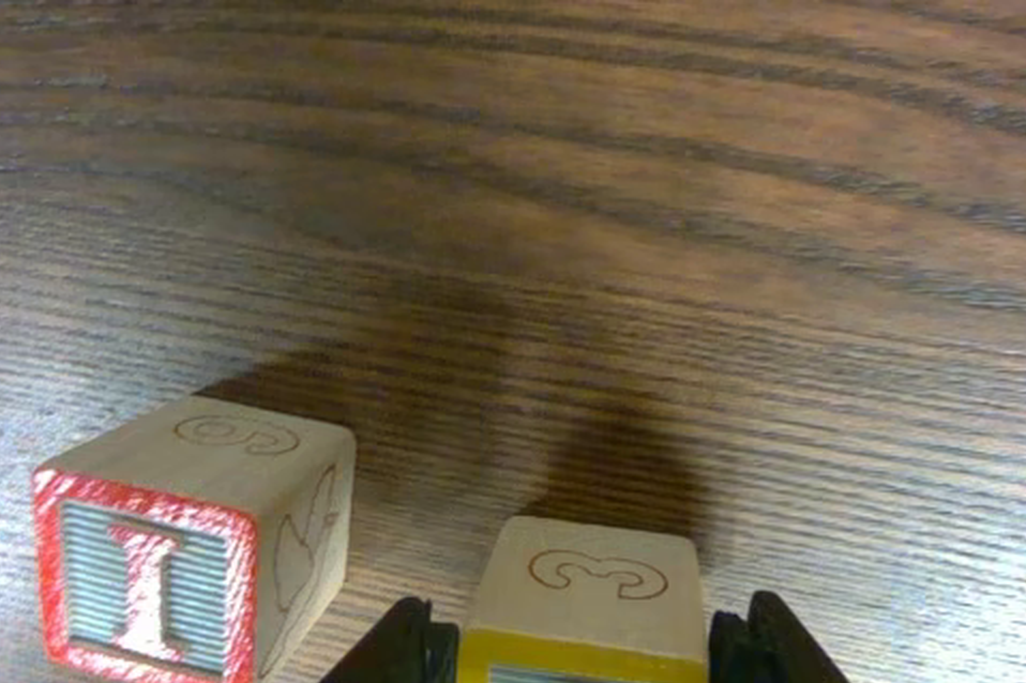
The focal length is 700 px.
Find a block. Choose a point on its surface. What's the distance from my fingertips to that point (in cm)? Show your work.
Where the fingertips would meet: pixel (540, 638), depth ~ 9.5 cm
Block: pixel (193, 506), depth ~ 8.4 cm
Forward = object depth - fingertip depth = 8.4 - 9.5 = -1.1 cm
Right of the fingertips ~ -4.2 cm
Down from the fingertips ~ -2.0 cm
Total distance = sqrt(forward**2 + right**2 + down**2) = sqrt((-1.1)**2 + (-4.2)**2 + (-2.0)**2) = 4.8 cm
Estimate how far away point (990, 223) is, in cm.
8.9
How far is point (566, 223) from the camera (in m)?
0.097
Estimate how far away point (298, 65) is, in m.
0.096
